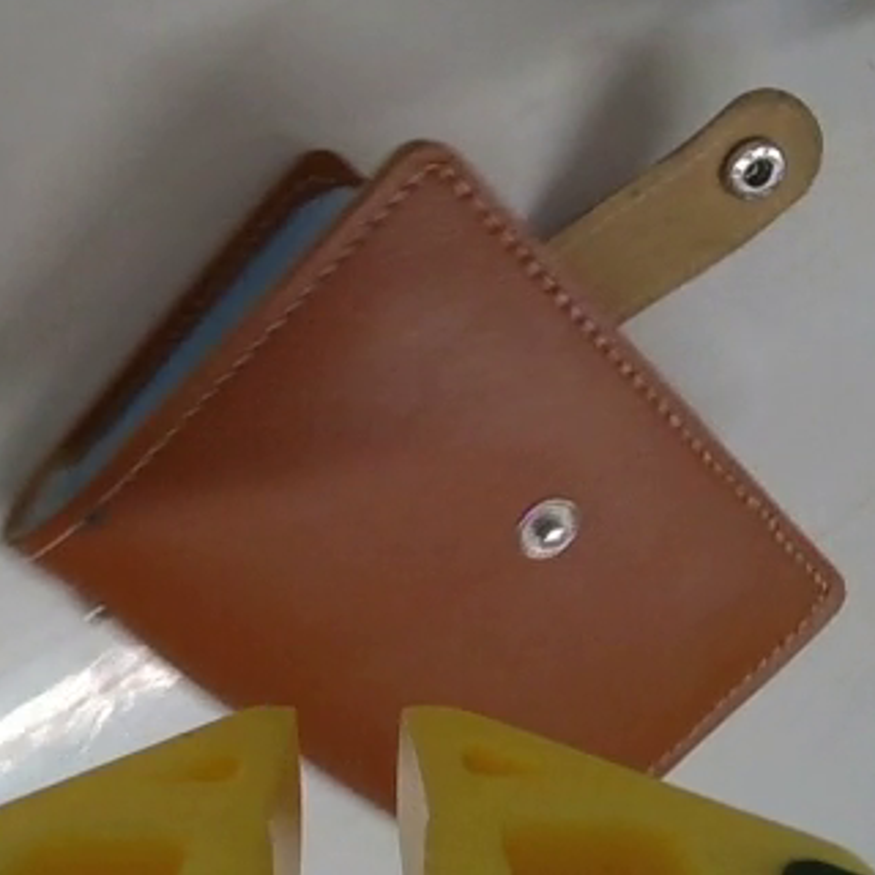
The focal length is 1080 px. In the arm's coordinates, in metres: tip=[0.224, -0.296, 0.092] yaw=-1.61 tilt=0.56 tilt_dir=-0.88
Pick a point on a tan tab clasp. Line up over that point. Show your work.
Tan tab clasp: pixel (701, 198)
Spot straight below the gripper: (181, 595)
Offset right in the image: about 0.085 m
Offset up in the image: about 0.052 m
Image right, in the arm's axes = (cos(yaw), sin(yaw)) = (cos(-1.61), sin(-1.61)) = (-0.039, -0.999)
Image up, in the arm's axes = (-sin(yaw), cos(yaw)) = (0.999, -0.039)
Move = offset right * image right + offset up * image up = 0.085 * (-0.039, -0.999) + 0.052 * (0.999, -0.039) = (0.049, -0.087) m
Target = tip + move = (0.224, -0.296) + (0.049, -0.087) = (0.273, -0.383) m
Distance to move = sqrt(0.049^2 + (-0.087)^2) = 0.100 m
Lined up to begin with (within 0.02 m)? 0.100 >= 0.02, so no
